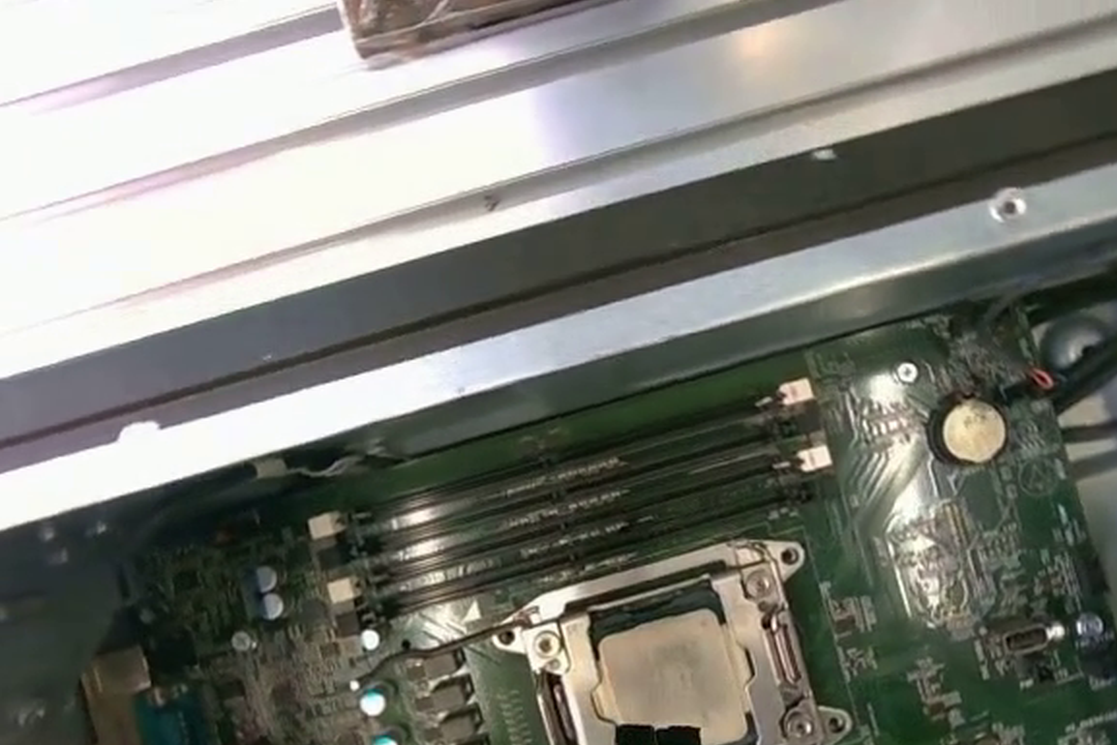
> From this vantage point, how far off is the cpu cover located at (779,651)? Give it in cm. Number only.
24
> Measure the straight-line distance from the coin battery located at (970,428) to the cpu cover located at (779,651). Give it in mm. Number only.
92
